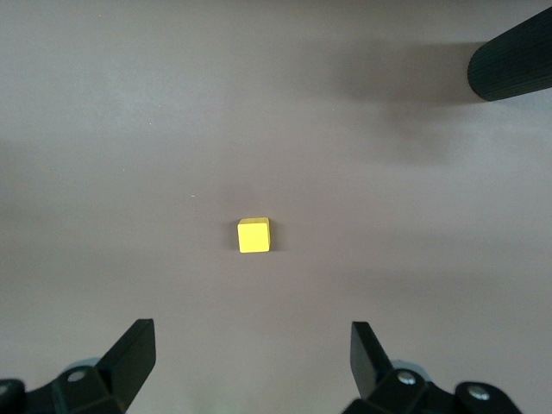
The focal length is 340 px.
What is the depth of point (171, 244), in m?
0.616
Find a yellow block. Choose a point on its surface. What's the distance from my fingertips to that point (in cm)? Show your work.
Where the fingertips would meet: pixel (256, 329), depth: about 16.4 cm
Yellow block: pixel (254, 235), depth: about 55.4 cm
Ahead = object depth - fingertip depth = 55.4 - 16.4 = 39.0 cm
Right of the fingertips: about -2.9 cm
Down from the fingertips: about -1.6 cm
Distance = sqrt(ahead^2 + right^2 + down^2) = sqrt(39.0^2 + (-2.9)^2 + (-1.6)^2) = 39.1 cm
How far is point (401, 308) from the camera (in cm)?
62.4
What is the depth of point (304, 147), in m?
0.578
